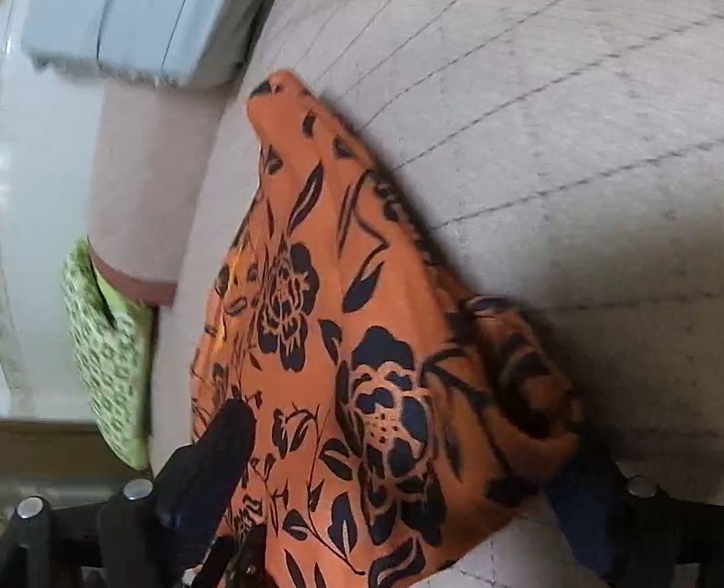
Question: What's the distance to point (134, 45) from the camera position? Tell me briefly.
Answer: It's about 14.6 inches away.

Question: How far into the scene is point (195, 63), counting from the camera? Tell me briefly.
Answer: Somewhere near 14.9 inches.

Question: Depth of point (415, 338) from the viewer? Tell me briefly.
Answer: About 4.6 inches.

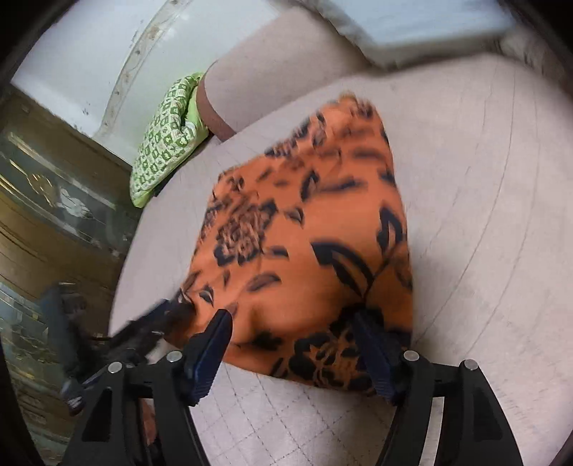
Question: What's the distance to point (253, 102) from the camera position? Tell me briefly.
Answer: It's about 17.9 inches away.

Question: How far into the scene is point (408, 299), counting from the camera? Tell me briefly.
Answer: Somewhere near 4.6 inches.

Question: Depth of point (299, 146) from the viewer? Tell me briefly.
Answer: About 9.3 inches.

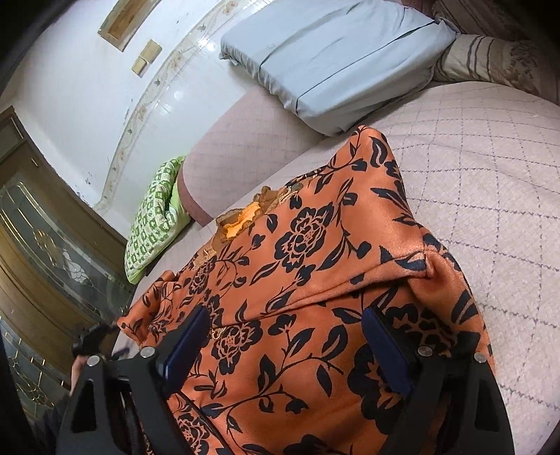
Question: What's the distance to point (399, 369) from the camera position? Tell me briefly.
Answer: It's about 2.6 inches away.

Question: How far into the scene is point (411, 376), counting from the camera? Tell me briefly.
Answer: Somewhere near 2.3 inches.

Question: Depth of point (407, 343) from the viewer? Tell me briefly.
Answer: About 2.9 inches.

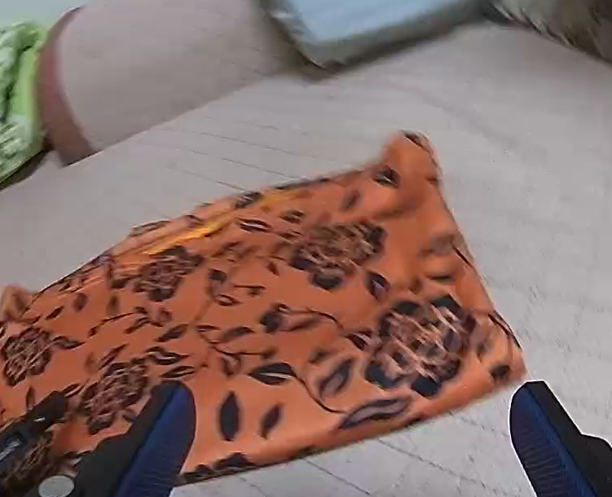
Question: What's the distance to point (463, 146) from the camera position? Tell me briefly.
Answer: It's about 17.3 inches away.

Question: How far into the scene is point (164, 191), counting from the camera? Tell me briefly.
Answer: Somewhere near 23.0 inches.

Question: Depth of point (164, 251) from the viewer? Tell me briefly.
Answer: About 17.7 inches.

